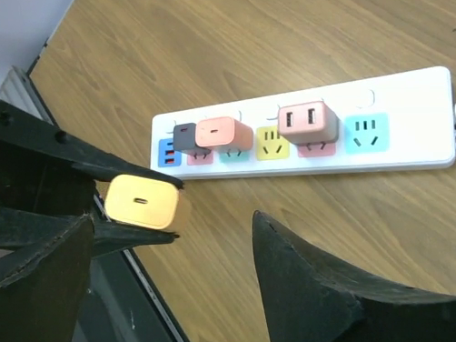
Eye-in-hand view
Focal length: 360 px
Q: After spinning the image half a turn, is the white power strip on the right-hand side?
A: no
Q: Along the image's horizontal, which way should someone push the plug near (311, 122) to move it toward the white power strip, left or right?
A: right
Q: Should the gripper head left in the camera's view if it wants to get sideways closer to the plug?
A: no
